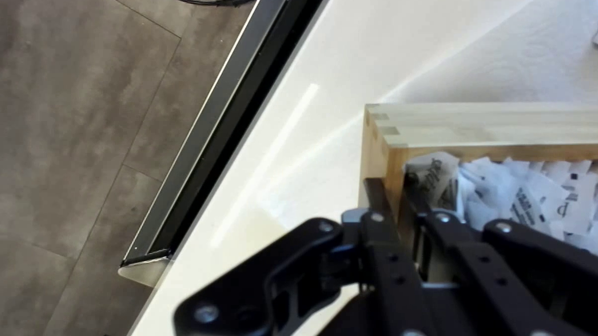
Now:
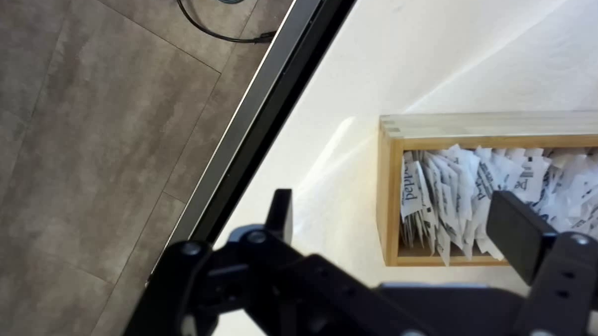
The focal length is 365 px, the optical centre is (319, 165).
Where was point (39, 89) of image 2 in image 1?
out of view
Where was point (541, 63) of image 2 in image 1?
[518, 51]
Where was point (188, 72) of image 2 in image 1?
[145, 37]
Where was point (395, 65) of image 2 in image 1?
[377, 51]
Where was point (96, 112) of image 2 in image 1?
[43, 80]
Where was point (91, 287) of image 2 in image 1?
[51, 264]
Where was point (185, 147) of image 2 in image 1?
[145, 117]
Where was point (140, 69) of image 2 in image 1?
[90, 32]
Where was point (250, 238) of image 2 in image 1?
on the gripper
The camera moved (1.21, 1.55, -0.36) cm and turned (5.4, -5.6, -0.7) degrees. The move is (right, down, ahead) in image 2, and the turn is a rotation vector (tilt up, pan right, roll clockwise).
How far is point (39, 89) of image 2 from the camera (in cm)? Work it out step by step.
In image 1: out of view, so can't triangulate
Estimated depth ≈ 113.4 cm
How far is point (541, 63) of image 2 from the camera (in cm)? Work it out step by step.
In image 1: (518, 51)
Lens distortion: small
Corrected for the turn = (518, 51) rotated by (-5.4, 5.6, 0.7) degrees = (562, 85)
Parallax in y = 85 - 63 = 22 px
Pixels from centre = 85 - 165 = -80 px
Depth = (focal length · move down - pixels from centre · move ahead) / parallax = (365 · 1.55 - (-80) · (-0.36)) / 22 = (565.75 - 28.8) / 22 = 536.95 / 22 = 24.4 cm
